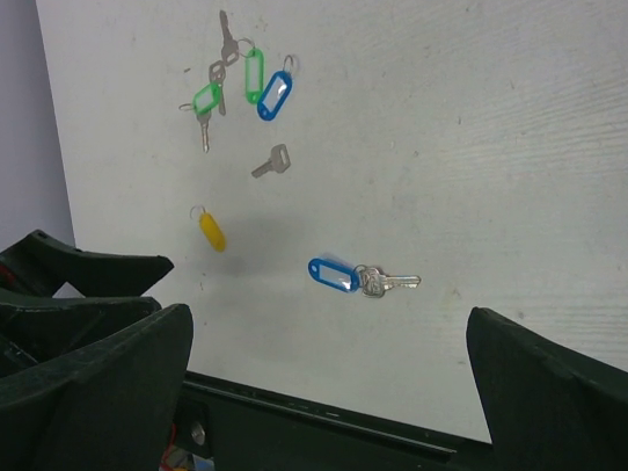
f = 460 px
How far must the arm move sideways so the gripper is aligned with the slim silver key at pixel (203, 117)? I need it in m.
Estimate: 0.139 m left.
How far must the arm move sideways so the gripper is aligned with the blue tag at pixel (326, 273)? I need it in m.
Estimate: 0.007 m left.
How far off is the slim silver key at pixel (203, 117) from whoever took this picture? I need it in m.
It's 0.478 m away.
what's the forward distance to the blue tag at pixel (326, 273) from the fingertips along the gripper's pointing direction
I need it in m.
The blue tag at pixel (326, 273): 0.156 m.
